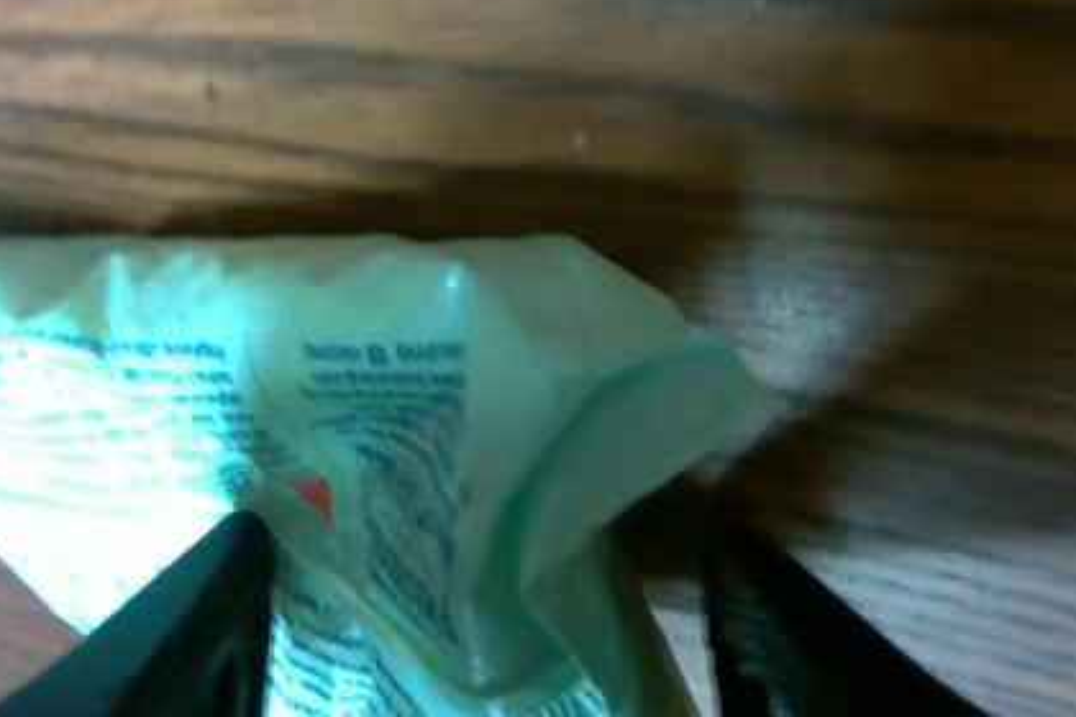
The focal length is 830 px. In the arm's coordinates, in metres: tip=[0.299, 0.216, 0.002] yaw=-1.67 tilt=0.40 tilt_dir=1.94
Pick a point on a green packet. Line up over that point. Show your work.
Green packet: pixel (431, 398)
Where the gripper would land: (510, 557)
Gap right in the picture: about -0.006 m
Gap up in the picture: about 0.028 m
Picture right, in the arm's axes = (cos(yaw), sin(yaw)) = (cos(-1.67), sin(-1.67)) = (-0.099, -0.995)
Picture up, in the arm's axes = (-sin(yaw), cos(yaw)) = (0.995, -0.099)
Move = gap right * picture right + gap up * picture up = -0.006 * (-0.099, -0.995) + 0.028 * (0.995, -0.099) = (0.028, 0.003) m
Target = tip + move = (0.299, 0.216) + (0.028, 0.003) = (0.327, 0.219) m
Length of the move = sqrt(0.028^2 + 0.003^2) = 0.028 m
Lined up before moving (within 0.02 m)? 0.028 >= 0.02, so no
